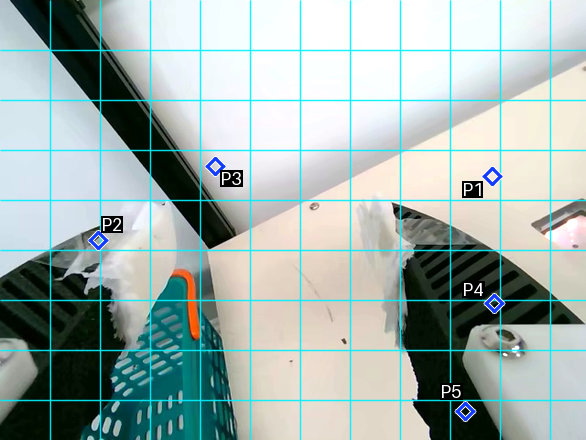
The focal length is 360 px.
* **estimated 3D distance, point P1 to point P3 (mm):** 370
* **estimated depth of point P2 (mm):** 102
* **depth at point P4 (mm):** 78
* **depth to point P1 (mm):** 444
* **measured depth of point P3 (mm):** 520
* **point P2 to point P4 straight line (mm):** 104
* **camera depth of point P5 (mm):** 66
